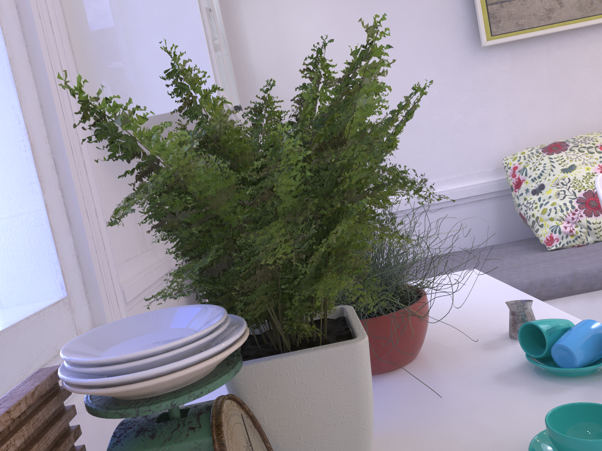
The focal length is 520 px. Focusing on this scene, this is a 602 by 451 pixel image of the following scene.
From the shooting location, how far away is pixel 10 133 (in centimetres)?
122

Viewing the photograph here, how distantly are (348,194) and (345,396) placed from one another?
22cm

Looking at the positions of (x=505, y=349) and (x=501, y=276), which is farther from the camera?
(x=501, y=276)

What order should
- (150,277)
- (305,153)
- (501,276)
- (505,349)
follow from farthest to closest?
1. (501,276)
2. (150,277)
3. (505,349)
4. (305,153)

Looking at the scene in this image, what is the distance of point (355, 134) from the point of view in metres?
0.46

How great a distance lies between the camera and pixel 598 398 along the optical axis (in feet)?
2.21

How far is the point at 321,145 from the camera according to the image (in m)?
0.46

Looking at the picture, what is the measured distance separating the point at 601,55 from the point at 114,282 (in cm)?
240

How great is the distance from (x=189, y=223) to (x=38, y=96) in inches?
40.3

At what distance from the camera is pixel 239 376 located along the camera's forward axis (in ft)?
1.81

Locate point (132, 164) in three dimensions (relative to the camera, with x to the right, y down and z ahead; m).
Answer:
(-0.61, -0.22, 1.88)

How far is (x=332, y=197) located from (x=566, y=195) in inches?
75.7

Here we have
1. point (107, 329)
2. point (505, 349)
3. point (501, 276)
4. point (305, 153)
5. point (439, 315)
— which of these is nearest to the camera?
point (305, 153)

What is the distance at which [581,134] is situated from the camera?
2509mm

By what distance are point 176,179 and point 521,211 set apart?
6.88ft

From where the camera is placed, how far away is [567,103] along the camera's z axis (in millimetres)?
2494

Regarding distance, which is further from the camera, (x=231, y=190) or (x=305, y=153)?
(x=231, y=190)

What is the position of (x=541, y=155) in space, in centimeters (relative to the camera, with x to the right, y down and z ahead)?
(105, -31, 229)

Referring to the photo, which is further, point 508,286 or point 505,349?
point 508,286

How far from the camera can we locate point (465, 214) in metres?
2.53

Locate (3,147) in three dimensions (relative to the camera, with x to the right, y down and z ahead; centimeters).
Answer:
(-70, -18, 122)

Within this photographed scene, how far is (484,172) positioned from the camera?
251cm

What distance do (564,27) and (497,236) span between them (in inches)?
39.8
